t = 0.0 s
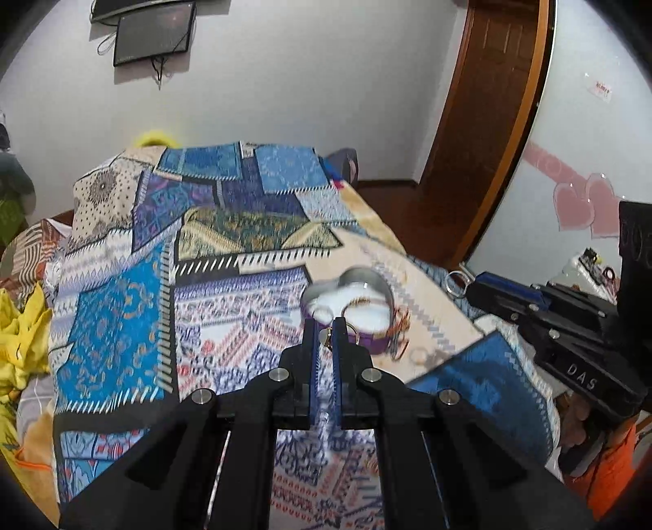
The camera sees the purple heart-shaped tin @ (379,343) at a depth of 23.2cm.
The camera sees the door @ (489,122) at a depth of 129.5cm.
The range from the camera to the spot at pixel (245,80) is 101.4cm.
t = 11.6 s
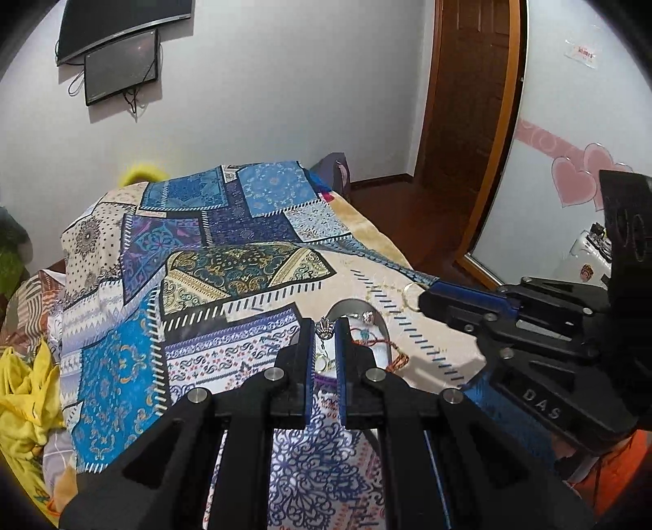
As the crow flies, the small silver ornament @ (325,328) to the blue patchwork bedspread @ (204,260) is 19.9cm.
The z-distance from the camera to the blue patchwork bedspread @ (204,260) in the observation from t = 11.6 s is 32.6cm.
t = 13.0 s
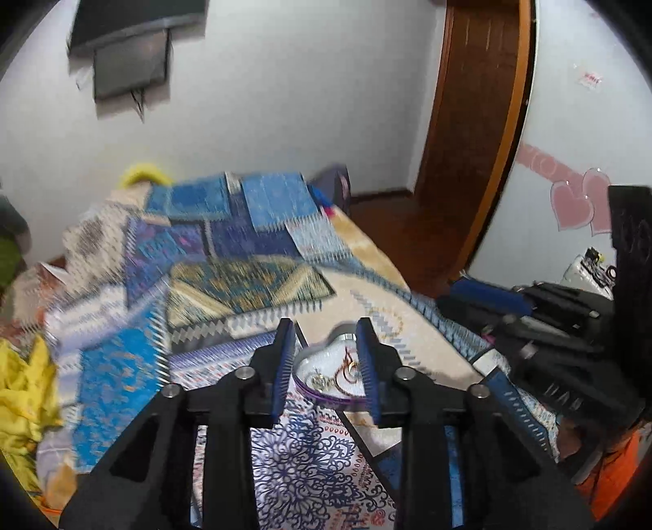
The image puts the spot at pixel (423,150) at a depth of 186.5cm.
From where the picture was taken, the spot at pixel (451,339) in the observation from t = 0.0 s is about 24.9cm away.
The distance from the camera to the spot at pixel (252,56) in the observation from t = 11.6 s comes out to 93.2cm.
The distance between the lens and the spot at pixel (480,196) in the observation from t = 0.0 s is 152.7cm.
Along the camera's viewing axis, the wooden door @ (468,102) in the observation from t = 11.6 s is 129.0cm out.
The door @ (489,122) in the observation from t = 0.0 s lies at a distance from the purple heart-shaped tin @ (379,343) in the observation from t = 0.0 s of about 187.6cm.
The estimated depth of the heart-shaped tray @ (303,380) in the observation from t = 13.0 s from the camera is 22.9cm.
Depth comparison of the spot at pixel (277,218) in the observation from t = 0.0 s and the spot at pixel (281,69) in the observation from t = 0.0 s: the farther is the spot at pixel (281,69) in the observation from t = 0.0 s.
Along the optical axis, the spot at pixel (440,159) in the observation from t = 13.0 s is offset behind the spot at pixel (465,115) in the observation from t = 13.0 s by 34.5cm.
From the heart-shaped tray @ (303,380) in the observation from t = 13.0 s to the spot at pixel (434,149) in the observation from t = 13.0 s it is 205.3cm.
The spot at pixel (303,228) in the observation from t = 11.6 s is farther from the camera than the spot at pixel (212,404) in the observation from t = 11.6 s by 54.0cm.
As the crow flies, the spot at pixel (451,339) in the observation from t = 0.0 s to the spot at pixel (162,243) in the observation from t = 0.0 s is 38.7cm.
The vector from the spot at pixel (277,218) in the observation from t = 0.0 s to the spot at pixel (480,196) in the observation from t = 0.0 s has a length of 169.9cm.
